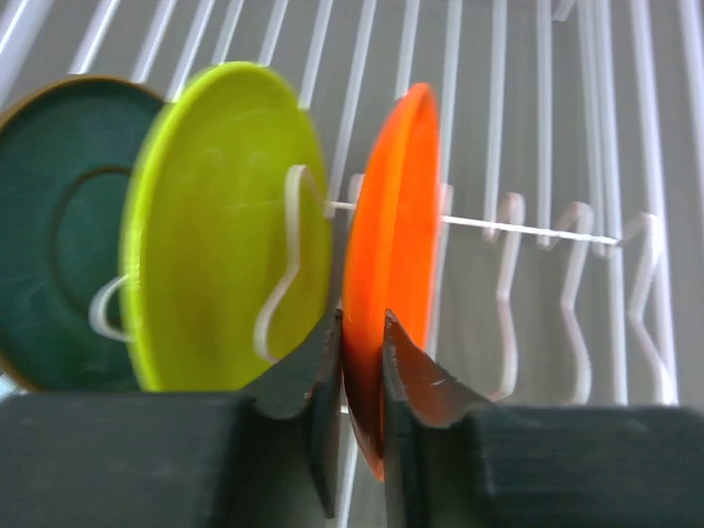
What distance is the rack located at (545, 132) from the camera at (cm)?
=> 28.8 centimeters.
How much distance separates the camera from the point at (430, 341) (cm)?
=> 24.3 centimeters.
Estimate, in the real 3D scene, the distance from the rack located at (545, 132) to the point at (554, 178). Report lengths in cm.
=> 3.5 centimeters.
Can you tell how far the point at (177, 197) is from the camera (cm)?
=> 12.2 centimeters.
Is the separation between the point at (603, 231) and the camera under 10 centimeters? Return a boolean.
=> False
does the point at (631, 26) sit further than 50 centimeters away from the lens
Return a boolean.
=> False
